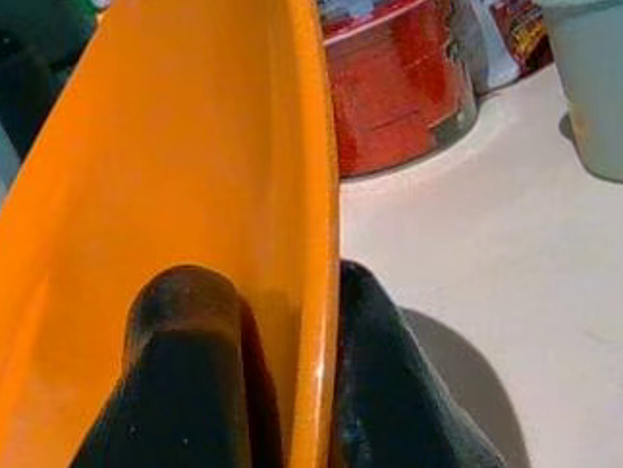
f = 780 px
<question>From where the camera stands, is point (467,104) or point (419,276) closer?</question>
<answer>Looks like point (419,276).</answer>
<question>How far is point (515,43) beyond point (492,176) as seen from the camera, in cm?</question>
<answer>The gap is 9.2 cm.</answer>
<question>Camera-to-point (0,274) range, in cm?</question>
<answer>About 23.9 cm.</answer>
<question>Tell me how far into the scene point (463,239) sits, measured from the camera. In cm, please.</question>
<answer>About 33.2 cm.</answer>
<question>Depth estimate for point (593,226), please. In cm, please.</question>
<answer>30.3 cm from the camera.</answer>
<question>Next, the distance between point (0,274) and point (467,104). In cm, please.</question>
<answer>Best guess: 28.2 cm.</answer>
